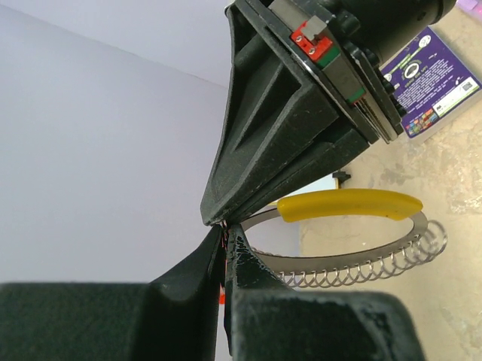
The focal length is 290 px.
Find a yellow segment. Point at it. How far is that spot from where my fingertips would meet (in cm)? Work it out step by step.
Where the fingertips would meet: pixel (228, 232), depth ≈ 14.8 cm
Yellow segment: pixel (325, 202), depth ≈ 13.7 cm
Ahead = object depth - fingertip depth = 13.7 - 14.8 = -1.1 cm
Right of the fingertips ≈ 4.6 cm
Down from the fingertips ≈ -1.6 cm
Distance = √(ahead² + right² + down²) = √((-1.1)² + 4.6² + (-1.6)²) = 5.0 cm
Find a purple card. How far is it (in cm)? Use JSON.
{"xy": [431, 79], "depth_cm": 52.3}
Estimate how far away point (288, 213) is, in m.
0.14
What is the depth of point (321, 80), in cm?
9.7
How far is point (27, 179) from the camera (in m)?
0.57
